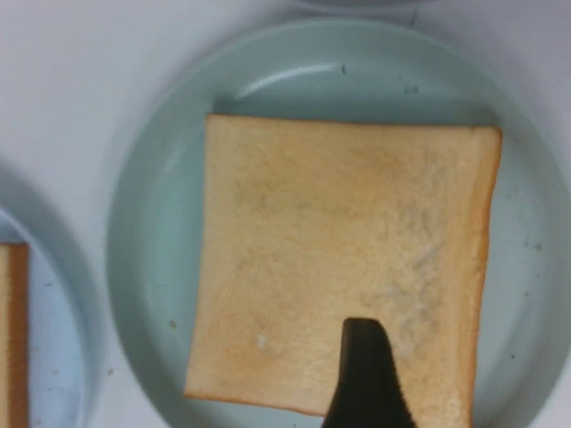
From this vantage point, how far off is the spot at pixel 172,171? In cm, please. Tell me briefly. 24.3cm, roughly.
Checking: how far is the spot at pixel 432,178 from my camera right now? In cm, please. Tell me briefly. I'd say 20.7cm.
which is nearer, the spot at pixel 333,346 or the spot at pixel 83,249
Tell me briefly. It's the spot at pixel 333,346.
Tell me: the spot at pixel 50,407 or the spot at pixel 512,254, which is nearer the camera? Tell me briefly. Closer: the spot at pixel 512,254
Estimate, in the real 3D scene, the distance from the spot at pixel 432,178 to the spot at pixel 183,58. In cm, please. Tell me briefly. ~12.0cm
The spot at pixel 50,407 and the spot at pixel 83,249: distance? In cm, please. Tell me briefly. I get 7.7cm.
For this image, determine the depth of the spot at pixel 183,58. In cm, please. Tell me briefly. Looks like 24.8cm.
